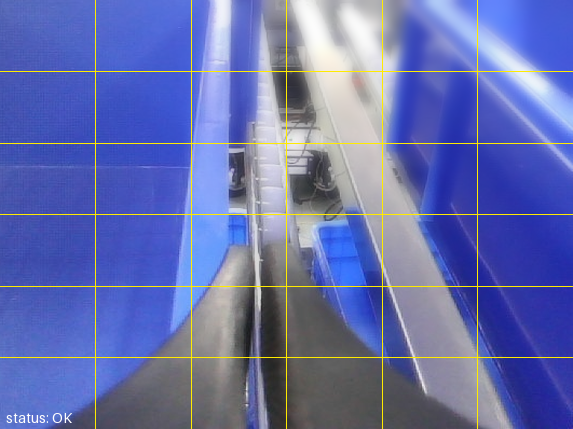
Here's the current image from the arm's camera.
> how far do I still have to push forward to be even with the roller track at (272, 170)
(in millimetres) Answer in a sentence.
Along the gripper's pointing direction, the roller track at (272, 170) lies ahead of the fingertips by 361 mm.
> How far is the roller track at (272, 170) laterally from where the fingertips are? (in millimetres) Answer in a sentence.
The left/right gap between the gripper fingers and the roller track at (272, 170) measures 17 mm to the right.
